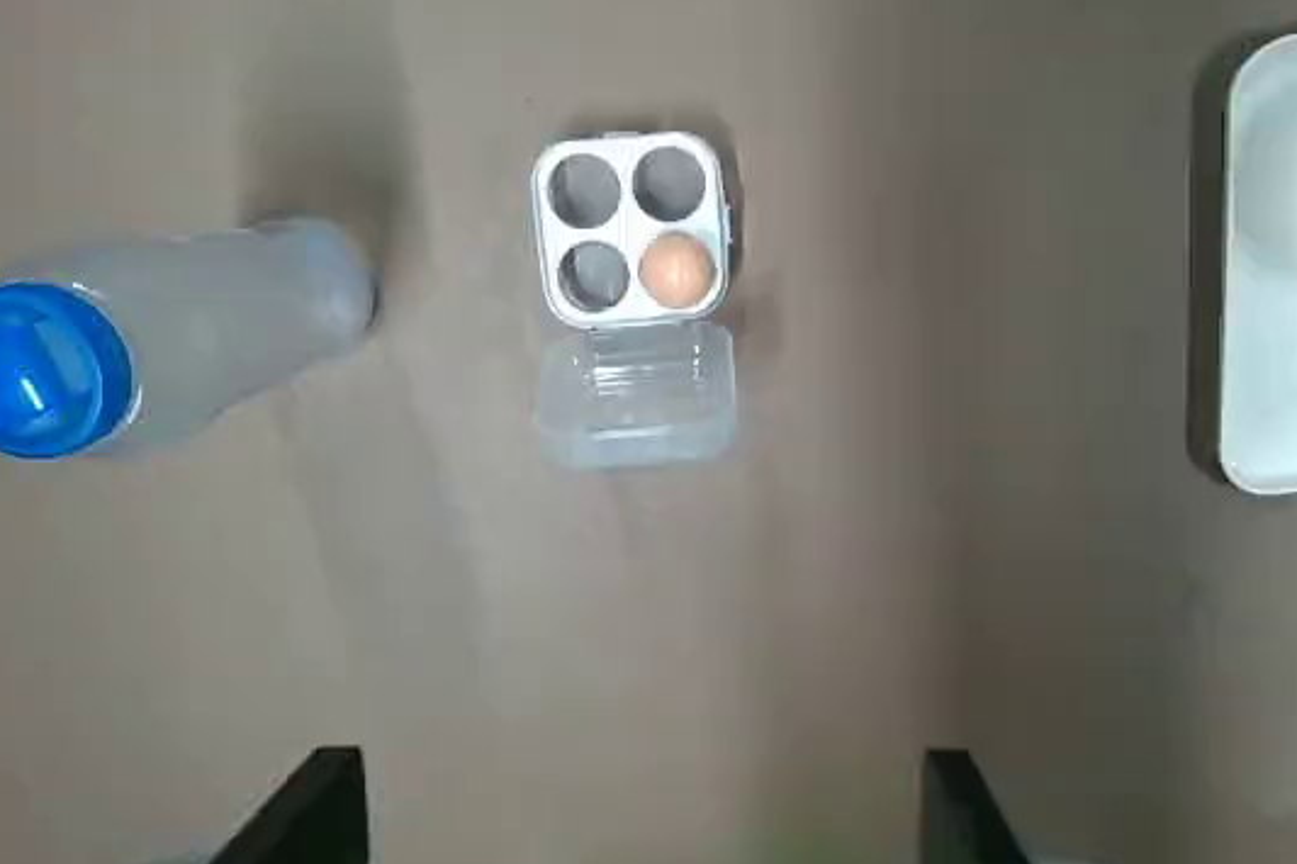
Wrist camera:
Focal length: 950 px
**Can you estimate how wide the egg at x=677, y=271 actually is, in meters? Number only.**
0.043

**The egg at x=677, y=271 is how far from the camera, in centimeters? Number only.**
51.3

